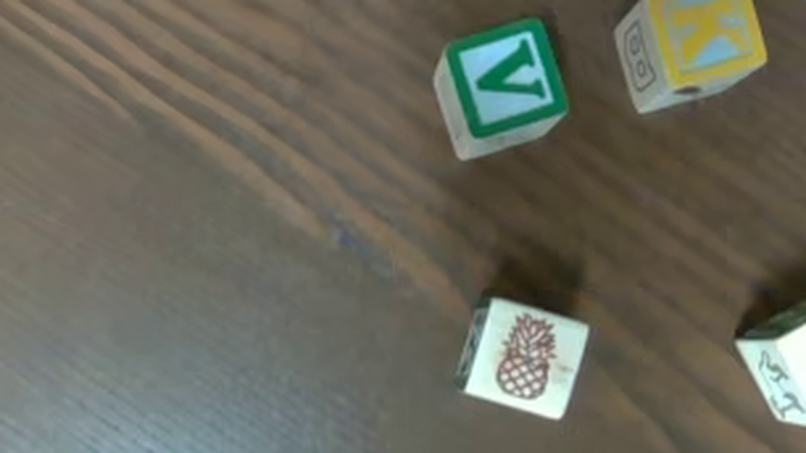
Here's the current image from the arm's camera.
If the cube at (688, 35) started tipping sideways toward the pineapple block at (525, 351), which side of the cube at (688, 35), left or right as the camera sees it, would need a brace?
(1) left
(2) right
1
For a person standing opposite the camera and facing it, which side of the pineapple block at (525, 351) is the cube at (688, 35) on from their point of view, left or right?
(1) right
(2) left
2
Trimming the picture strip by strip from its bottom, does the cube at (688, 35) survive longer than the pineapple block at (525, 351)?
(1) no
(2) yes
2
